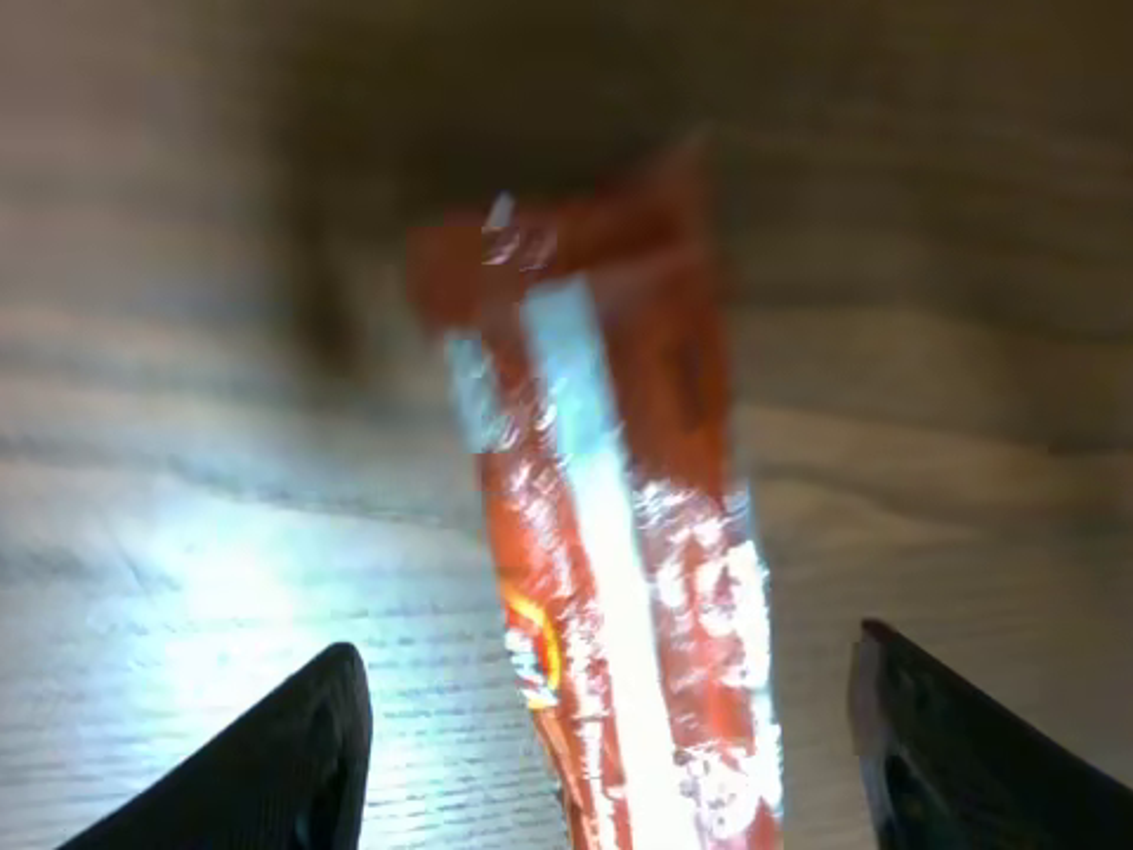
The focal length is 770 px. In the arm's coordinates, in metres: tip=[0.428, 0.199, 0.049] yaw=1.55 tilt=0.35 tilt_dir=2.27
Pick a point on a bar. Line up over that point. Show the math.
Bar: pixel (619, 589)
Spot straight below the gripper: (526, 575)
Gap right in the image: about 0.016 m
Gap up in the image: about -0.004 m
Image right, in the arm's axes = (cos(yaw), sin(yaw)) = (cos(1.55), sin(1.55)) = (0.021, 1.000)
Image up, in the arm's axes = (-sin(yaw), cos(yaw)) = (-1.000, 0.021)
Move = gap right * image right + gap up * image up = 0.016 * (0.021, 1.000) + (-0.004) * (-1.000, 0.021) = (0.004, 0.016) m
Goal = tip + move = (0.428, 0.199) + (0.004, 0.016) = (0.432, 0.215) m
Length of the move = sqrt(0.004^2 + 0.016^2) = 0.016 m
Already lined up (within 0.02 m)? 0.016 < 0.02, so yes
